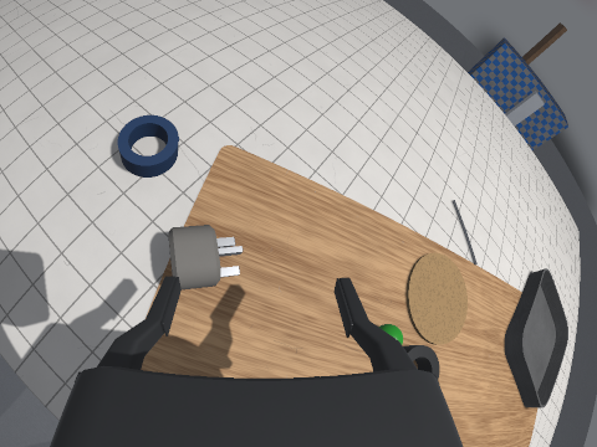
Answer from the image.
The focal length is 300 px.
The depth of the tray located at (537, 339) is 34.9 centimeters.
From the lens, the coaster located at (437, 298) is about 28.2 centimeters away.
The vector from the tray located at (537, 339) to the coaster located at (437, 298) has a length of 27.0 centimeters.
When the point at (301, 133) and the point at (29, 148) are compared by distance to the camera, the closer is the point at (29, 148).
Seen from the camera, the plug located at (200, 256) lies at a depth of 17.8 centimeters.
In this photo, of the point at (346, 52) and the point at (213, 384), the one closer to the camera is the point at (213, 384).
